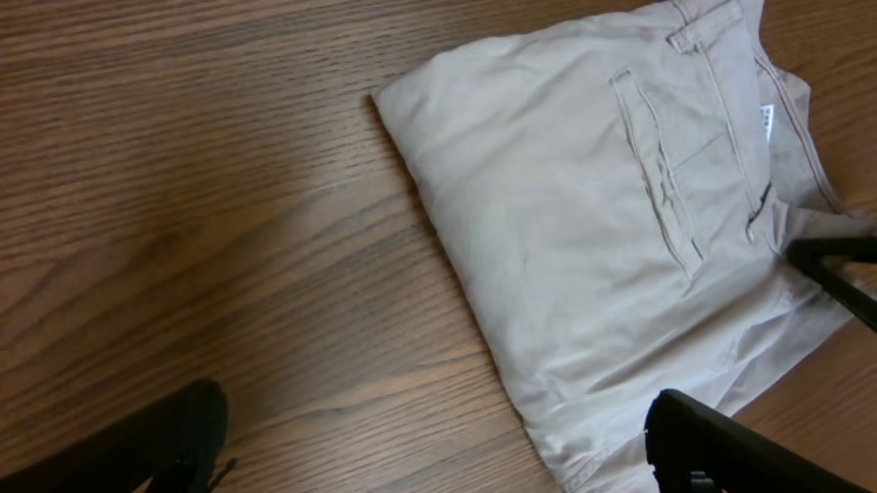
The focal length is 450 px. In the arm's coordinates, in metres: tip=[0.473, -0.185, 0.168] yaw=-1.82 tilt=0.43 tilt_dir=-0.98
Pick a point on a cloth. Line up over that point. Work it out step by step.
Cloth: pixel (600, 136)
Going straight down, the gripper lands at: (351, 265)
Error right in the image ~ 0.158 m
Error up in the image ~ 0.079 m
Image right, in the arm's axes = (cos(yaw), sin(yaw)) = (cos(-1.82), sin(-1.82)) = (-0.247, -0.969)
Image up, in the arm's axes = (-sin(yaw), cos(yaw)) = (0.969, -0.247)
Move = error right * image right + error up * image up = 0.158 * (-0.247, -0.969) + 0.079 * (0.969, -0.247) = (0.038, -0.173) m
Goal = tip + move = (0.473, -0.185) + (0.038, -0.173) = (0.511, -0.358) m
Distance to move = sqrt(0.038**2 + (-0.173)**2) = 0.177 m
Lined up to begin with (within 0.02 m)? 0.177 >= 0.02, so no
